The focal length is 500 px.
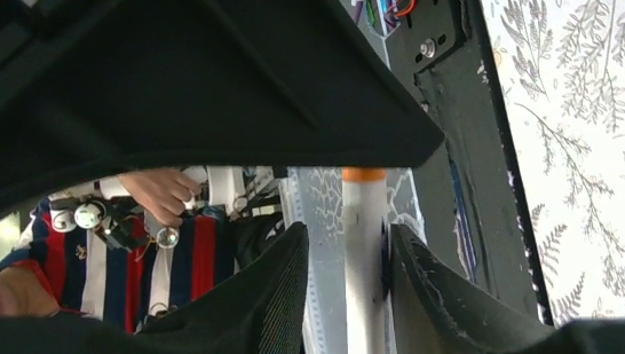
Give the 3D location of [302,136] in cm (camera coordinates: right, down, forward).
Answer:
(-0.2, -1.0, 11.9)

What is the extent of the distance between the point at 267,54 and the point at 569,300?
0.262 metres

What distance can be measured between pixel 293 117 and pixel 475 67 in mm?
264

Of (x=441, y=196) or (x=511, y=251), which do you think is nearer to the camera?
(x=511, y=251)

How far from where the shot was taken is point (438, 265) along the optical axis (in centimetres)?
10.1

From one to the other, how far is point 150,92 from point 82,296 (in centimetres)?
111.2

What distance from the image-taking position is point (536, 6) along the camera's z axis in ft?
0.933

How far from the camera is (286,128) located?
0.117 metres

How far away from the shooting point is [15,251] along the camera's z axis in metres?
1.121

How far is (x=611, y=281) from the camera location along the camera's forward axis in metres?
0.259

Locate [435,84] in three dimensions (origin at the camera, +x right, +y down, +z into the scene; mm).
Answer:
(99, -74, 389)

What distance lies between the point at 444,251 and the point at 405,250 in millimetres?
308

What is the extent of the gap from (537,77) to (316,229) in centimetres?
45.6

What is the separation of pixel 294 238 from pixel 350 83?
0.133 ft

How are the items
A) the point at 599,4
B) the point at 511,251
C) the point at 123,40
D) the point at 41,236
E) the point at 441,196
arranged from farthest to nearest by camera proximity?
the point at 41,236 → the point at 441,196 → the point at 511,251 → the point at 599,4 → the point at 123,40

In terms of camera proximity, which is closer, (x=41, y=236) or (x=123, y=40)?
(x=123, y=40)

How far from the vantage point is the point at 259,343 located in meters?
0.071

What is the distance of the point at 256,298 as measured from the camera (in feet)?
0.281

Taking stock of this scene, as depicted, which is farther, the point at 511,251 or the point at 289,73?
the point at 511,251

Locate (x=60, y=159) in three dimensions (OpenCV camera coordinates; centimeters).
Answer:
(-4.8, -0.3, 9.9)

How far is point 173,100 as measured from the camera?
0.107 metres

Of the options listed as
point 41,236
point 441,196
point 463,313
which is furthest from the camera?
point 41,236

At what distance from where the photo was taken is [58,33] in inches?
3.61
